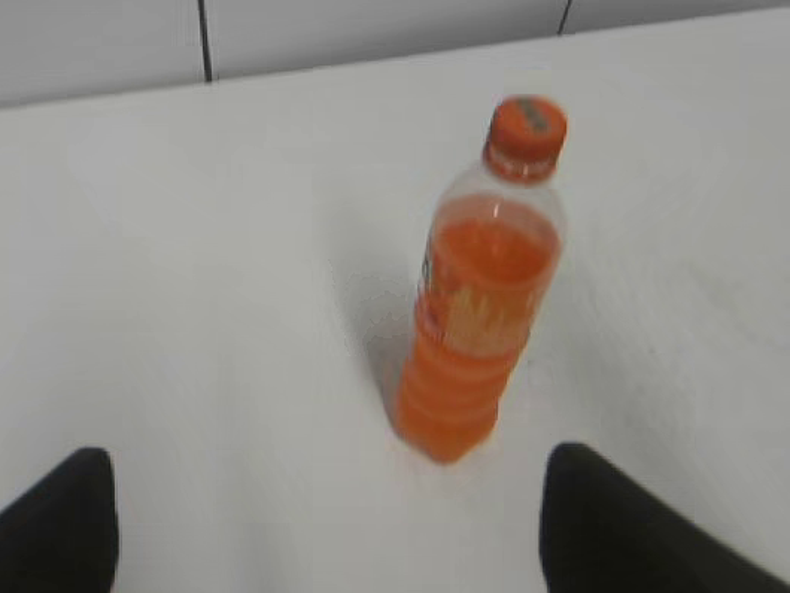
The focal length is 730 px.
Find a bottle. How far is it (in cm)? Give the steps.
Pixel: (497, 234)
Edge pixels: (425, 258), (541, 296)
Apparent size = sqrt((541 - 425)^2 + (296 - 258)^2) = 122 px
True size: about 5.6 cm
Depth = focal length * true size / apparent size = 730 * 5.6 / 122 = 33.5 cm
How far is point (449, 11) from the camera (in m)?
0.73
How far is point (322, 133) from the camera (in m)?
0.66
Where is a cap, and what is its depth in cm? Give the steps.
Pixel: (529, 125)
Edge pixels: (513, 181), (537, 97)
Apparent size = sqrt((537 - 513)^2 + (181 - 97)^2) = 87 px
True size: about 3.5 cm
Depth = focal length * true size / apparent size = 730 * 3.5 / 87 = 29.4 cm
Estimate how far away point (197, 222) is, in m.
0.58
